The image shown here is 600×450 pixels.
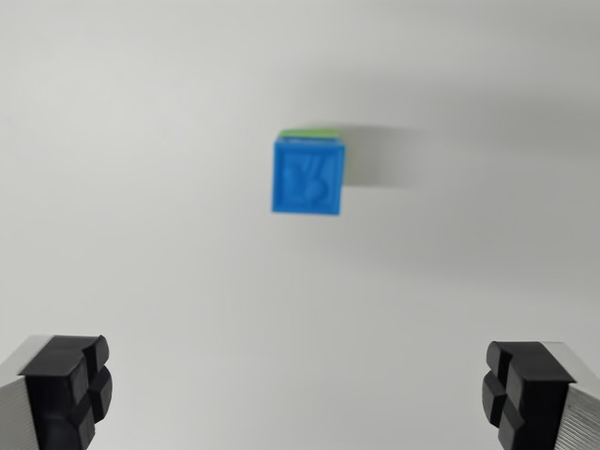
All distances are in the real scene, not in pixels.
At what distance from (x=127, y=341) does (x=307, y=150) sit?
0.315m

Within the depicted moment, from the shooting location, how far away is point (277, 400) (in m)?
0.541

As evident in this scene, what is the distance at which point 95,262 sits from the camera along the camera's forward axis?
49.6cm

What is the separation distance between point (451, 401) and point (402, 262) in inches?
7.02

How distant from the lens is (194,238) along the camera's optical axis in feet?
1.602

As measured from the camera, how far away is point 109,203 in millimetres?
479

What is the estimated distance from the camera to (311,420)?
547 mm

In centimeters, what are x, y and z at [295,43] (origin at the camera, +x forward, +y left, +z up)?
(43.6, 1.0, 16.8)

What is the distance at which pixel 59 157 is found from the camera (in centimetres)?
46.7

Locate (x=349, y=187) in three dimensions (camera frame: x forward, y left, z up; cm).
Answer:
(47.2, -4.2, 3.8)

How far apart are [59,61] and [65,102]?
0.037 m

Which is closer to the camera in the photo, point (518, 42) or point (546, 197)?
point (518, 42)

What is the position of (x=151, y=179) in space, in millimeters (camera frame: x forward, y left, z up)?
(472, 154, 47)

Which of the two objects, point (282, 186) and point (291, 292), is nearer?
point (282, 186)

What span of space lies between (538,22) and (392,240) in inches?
9.37

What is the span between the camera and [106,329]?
0.518 meters

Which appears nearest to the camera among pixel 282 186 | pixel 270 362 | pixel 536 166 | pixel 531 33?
pixel 282 186

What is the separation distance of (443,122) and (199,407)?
407 millimetres

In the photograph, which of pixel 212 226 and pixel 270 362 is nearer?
pixel 212 226

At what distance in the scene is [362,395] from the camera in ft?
1.764

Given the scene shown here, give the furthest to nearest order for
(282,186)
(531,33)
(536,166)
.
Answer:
(536,166) → (531,33) → (282,186)

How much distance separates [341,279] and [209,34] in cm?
27.1

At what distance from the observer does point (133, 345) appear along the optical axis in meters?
0.523
